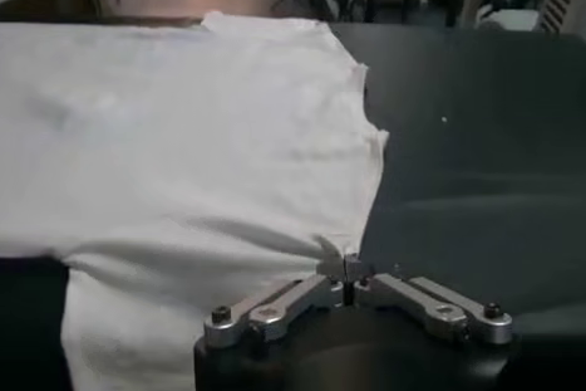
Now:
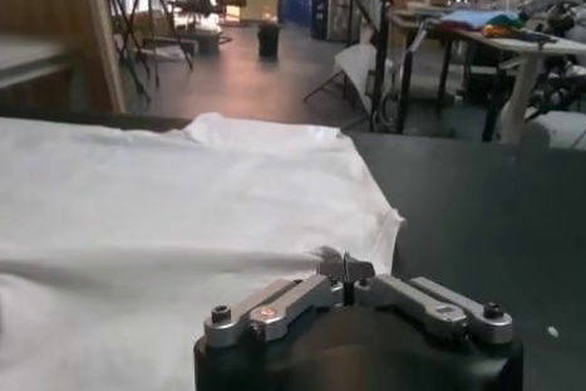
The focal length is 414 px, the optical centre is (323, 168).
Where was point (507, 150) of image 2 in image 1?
[440, 31]
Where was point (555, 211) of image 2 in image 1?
[463, 66]
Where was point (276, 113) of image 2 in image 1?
hidden
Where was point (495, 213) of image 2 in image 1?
[423, 68]
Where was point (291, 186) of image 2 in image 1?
[287, 58]
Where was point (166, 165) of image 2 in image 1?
[194, 49]
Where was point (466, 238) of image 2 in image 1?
[403, 82]
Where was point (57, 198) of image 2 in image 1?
[128, 71]
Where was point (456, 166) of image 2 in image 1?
[401, 42]
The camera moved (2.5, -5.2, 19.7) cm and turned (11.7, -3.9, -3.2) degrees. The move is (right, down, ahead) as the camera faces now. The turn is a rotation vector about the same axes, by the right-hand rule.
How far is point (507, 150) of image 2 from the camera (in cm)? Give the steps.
In image 1: (440, 31)
Lens distortion: small
With the camera's turn undone = (440, 31) rotated by (-11.7, 3.9, 3.2) degrees = (470, 125)
Shift in x = 470 - 507 = -37 px
Pixels from centre = 470 - 323 = 147 px
Depth = (focal length * move right - pixels from centre * move ahead) / shift = (414 * 2.5 - 147 * 19.7) / (-37) = (1035 - 2895.9) / (-37) = -1860.9 / (-37) = 50.3 cm
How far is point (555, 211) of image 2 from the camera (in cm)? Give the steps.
In image 1: (463, 66)
Lens distortion: small
With the camera's turn undone = (463, 66) rotated by (-11.7, 3.9, 3.2) degrees = (494, 160)
Shift in x = 494 - 555 = -61 px
Pixels from centre = 494 - 323 = 171 px
Depth = (focal length * move right - pixels from centre * move ahead) / shift = (414 * 2.5 - 171 * 19.7) / (-61) = (1035 - 3368.7) / (-61) = -2333.7 / (-61) = 38.3 cm
